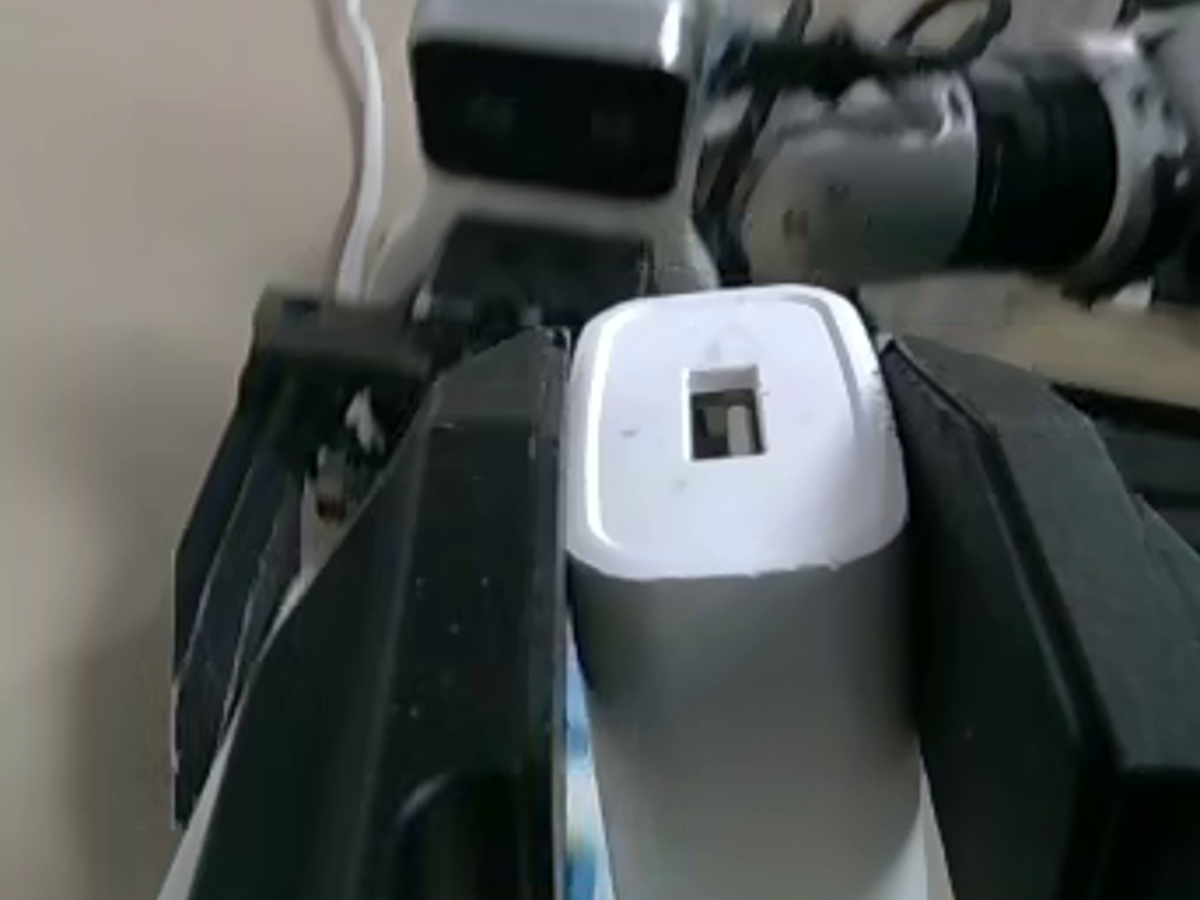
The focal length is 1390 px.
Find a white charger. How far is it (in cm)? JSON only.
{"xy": [743, 691], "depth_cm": 8.5}
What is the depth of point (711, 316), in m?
0.103
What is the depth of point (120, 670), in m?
0.215
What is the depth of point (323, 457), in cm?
22.0
